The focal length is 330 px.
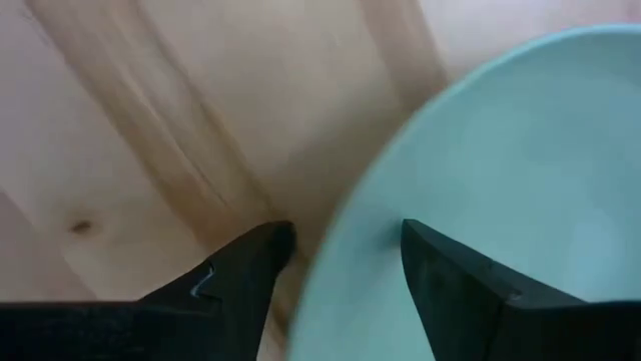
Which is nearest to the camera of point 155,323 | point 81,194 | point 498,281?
point 155,323

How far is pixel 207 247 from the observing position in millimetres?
96

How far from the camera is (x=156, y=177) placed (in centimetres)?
8.9

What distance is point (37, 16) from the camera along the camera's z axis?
0.251ft

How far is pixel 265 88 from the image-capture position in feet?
0.307

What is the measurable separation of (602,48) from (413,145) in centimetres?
6.5

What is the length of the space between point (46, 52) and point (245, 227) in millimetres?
66

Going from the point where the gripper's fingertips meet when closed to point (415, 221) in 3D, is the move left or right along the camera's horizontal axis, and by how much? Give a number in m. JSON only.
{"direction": "right", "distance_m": 0.020}

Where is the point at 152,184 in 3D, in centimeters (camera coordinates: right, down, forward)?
(-4.5, 0.2, 8.9)

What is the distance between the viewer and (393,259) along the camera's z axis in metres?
0.110

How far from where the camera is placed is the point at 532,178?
4.74 inches

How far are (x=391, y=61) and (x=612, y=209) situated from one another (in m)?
0.111

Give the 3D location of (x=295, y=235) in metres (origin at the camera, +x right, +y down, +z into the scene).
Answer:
(-0.007, 0.018, 0.104)

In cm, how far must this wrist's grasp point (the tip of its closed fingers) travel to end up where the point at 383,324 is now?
3.5

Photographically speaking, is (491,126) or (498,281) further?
(491,126)

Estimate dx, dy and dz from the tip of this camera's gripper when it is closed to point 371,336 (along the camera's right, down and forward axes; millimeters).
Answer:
(8, 36, 4)

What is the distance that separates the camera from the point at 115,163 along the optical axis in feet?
0.283

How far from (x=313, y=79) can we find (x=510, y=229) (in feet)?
0.305

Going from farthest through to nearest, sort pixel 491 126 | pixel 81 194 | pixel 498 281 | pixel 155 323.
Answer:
pixel 491 126 > pixel 81 194 > pixel 498 281 > pixel 155 323

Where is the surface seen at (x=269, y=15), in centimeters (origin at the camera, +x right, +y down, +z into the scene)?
(-1.4, -4.5, 9.1)

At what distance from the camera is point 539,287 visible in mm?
63

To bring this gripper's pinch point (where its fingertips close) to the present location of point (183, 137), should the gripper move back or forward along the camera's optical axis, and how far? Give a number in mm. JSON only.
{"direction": "back", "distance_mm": 20}

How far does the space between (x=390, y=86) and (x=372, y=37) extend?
0.016 metres

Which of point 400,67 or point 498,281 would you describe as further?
point 400,67

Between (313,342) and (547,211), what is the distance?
0.102 meters

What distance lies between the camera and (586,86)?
10.7cm

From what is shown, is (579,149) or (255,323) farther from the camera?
(579,149)
